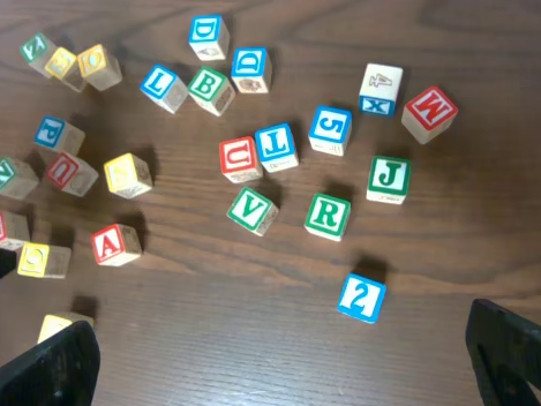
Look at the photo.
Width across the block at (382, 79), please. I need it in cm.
3.0 cm

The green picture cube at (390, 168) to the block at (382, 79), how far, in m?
0.079 m

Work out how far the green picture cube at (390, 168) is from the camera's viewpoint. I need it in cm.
29.5 cm

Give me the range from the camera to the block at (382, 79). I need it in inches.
12.3 in

